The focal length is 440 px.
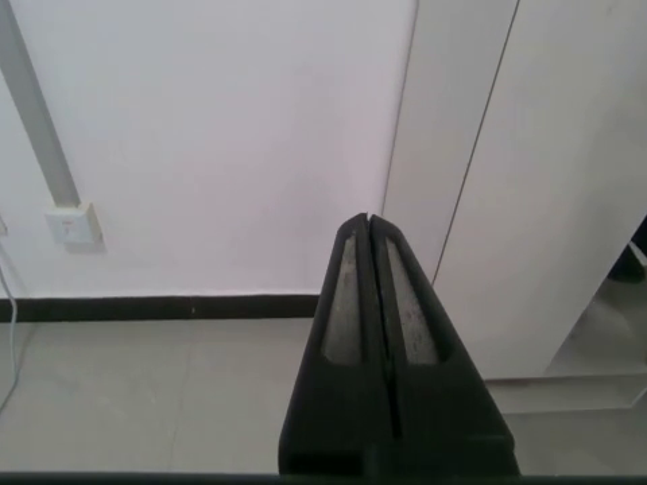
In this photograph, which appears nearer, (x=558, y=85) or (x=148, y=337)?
(x=558, y=85)

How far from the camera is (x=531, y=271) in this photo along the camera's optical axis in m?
0.646

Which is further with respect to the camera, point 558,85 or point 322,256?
point 322,256

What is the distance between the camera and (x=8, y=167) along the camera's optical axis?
0.811 m

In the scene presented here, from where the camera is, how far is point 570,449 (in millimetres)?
918

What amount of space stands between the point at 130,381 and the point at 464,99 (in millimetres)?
877

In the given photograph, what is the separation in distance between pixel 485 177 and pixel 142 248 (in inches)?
28.56

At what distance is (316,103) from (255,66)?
118mm

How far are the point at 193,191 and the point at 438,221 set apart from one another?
0.506 metres

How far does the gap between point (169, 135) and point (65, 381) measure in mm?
590

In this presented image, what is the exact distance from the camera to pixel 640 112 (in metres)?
0.489

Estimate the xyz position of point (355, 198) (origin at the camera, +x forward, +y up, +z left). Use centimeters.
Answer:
(90.8, 9.0, -6.5)

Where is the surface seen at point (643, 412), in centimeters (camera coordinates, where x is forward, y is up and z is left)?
(98.9, -39.3, -73.7)

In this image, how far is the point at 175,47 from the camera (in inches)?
27.77

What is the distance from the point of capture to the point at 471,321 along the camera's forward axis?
71.0 cm

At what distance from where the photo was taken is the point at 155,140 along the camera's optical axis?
0.799 meters

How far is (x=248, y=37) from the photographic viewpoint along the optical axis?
70.3 cm

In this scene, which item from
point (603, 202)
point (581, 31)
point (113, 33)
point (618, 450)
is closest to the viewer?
point (581, 31)

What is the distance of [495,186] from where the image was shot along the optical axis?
53.5cm

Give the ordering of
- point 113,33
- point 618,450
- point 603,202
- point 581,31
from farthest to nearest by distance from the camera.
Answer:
point 618,450 → point 113,33 → point 603,202 → point 581,31

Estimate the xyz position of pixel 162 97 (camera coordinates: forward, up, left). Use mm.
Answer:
(752, 244, 272)

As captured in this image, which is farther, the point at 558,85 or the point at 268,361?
the point at 268,361

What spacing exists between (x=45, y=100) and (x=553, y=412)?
1184mm
